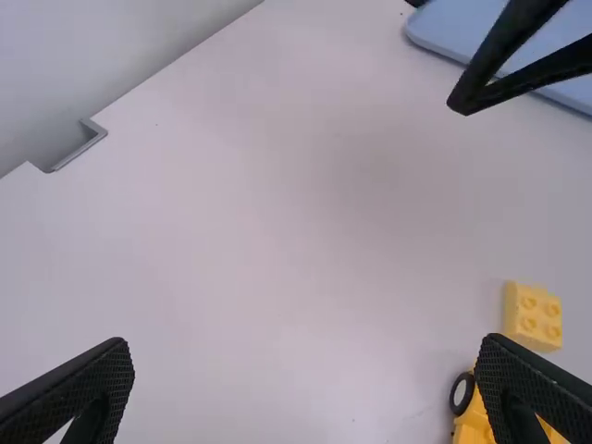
Relative to my fingers, the small yellow block at (533, 310) is on my right.
The camera is separated from the small yellow block at (533, 310) by 25.1 cm.
